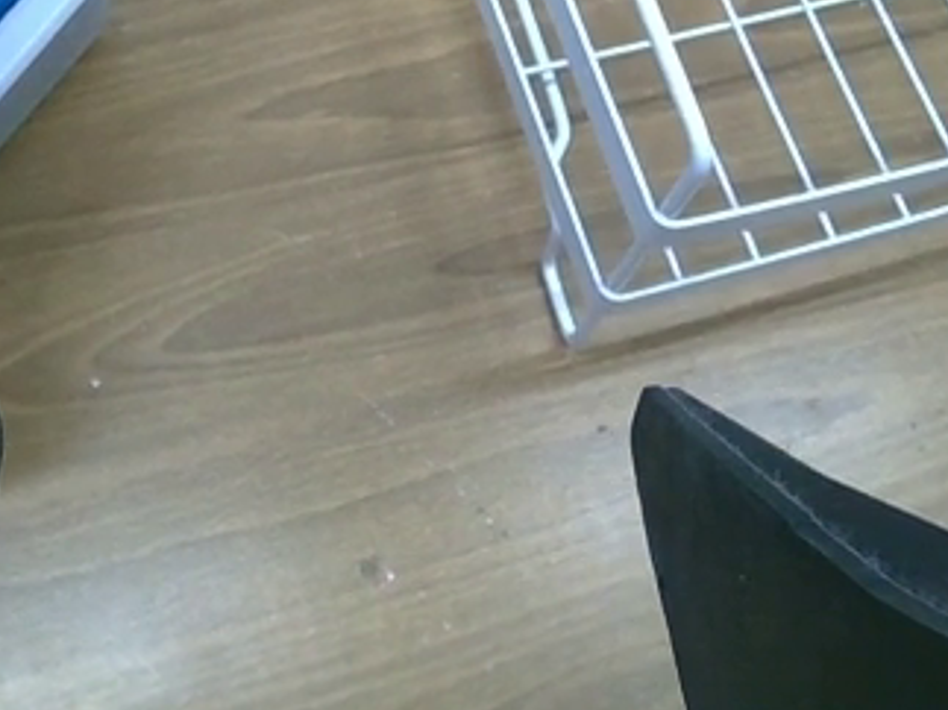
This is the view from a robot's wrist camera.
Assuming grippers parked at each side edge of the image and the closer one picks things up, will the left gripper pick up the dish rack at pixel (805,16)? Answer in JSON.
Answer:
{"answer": "no"}
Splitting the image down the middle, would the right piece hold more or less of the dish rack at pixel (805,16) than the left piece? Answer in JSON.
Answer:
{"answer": "more"}
